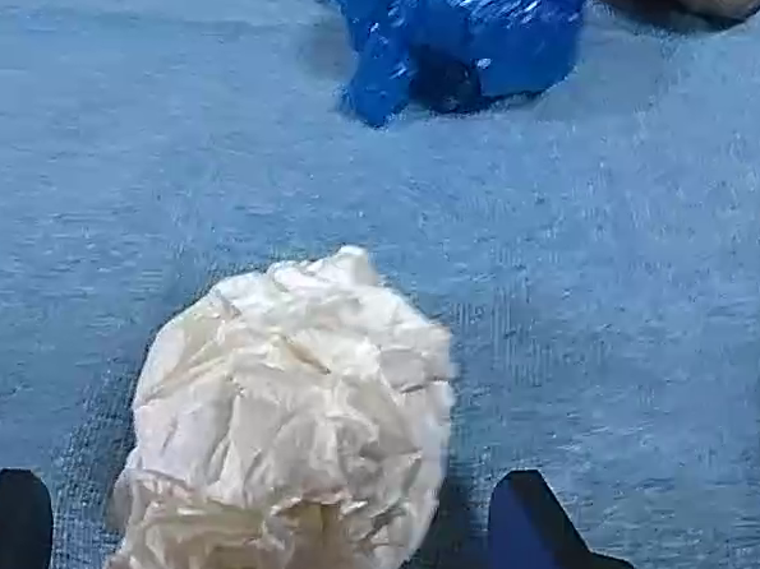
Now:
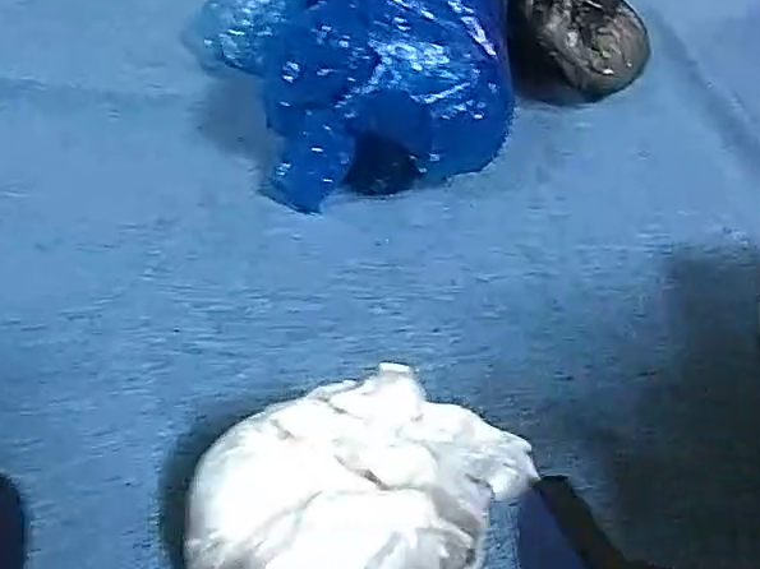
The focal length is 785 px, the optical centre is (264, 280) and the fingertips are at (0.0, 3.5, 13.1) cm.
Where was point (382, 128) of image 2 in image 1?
[431, 36]
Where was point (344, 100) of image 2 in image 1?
[393, 7]
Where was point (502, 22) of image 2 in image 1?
out of view
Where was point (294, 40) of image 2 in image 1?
out of view
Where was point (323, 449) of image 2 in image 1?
[254, 323]
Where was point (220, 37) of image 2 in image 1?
out of view
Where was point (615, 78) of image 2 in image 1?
out of view
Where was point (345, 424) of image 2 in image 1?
[282, 300]
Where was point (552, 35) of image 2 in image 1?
out of view
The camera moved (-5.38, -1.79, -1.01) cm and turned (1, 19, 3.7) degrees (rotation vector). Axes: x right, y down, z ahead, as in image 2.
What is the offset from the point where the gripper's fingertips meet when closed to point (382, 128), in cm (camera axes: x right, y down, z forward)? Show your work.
In image 1: (431, 36)
Lens distortion: small
With the camera's turn undone = (431, 36) rotated by (-1, -19, -3.7) degrees = (152, 52)
Parallax in x = 152 − 382 = -230 px
Pixels from centre = 152 − 264 = -112 px
Depth = (focal length × move right − pixels from centre × move ahead) ÷ parallax = (785 × (-5.38) − (-112) × (-1.01)) ÷ (-230) = (-4223.3 − 113.12) ÷ (-230) = -4336.42 ÷ (-230) = 18.9 cm
Right of the camera = (x − centre x) × depth ÷ focal length = (382 − 264) × 18.9 ÷ 785 = 2.8 cm
Down from the camera = (y − centre y) × depth ÷ focal length = (128 − 280) × 18.9 ÷ 785 = -3.7 cm
Offset = (right, down, depth) − fingertips = (2.8, -3.7, 18.9) − (0.0, 3.5, 13.1) = (2.8, -7.2, 5.8) cm
Would the fingertips close on that exact spot? no
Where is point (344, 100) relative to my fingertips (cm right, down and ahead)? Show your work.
In image 1: (393, 7)
Lens distortion: large, but it has little effect on this depth
With the camera's turn undone = (393, 7) rotated by (-1, -19, -3.7) degrees = (113, 22)
Parallax in x = 113 − 344 = -231 px
Pixels from centre = 113 − 264 = -151 px
Depth = (focal length × move right − pixels from centre × move ahead) ÷ parallax = (785 × (-5.38) − (-151) × (-1.01)) ÷ (-231) = (-4223.3 − 152.51) ÷ (-231) = -4375.81 ÷ (-231) = 18.9 cm
Right of the camera ≈ 2.0 cm
Down from the camera ≈ -4.5 cm
Offset = (right, down, depth) − fingertips = (2.0, -4.5, 18.9) − (0.0, 3.5, 13.1) = (2.0, -8.0, 5.8) cm
Would the fingertips close on that exact spot? no
